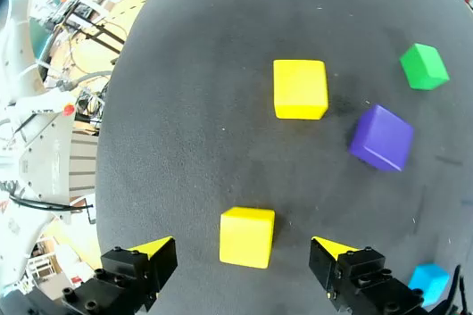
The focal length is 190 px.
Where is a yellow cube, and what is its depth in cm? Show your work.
Location: (246, 236)
Endpoints: (219, 234), (272, 240)
Span in pixels = √((272 - 219)² + (240 - 234)²) = 53 px
Real span ≈ 3.0 cm
Distance from the camera = focal length · real span / span in pixels = 190 · 3.0 / 53 = 10.8 cm
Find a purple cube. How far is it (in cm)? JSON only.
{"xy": [381, 138], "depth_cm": 8.5}
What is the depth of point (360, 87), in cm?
11.2
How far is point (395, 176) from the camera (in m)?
0.109
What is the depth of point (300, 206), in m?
0.125
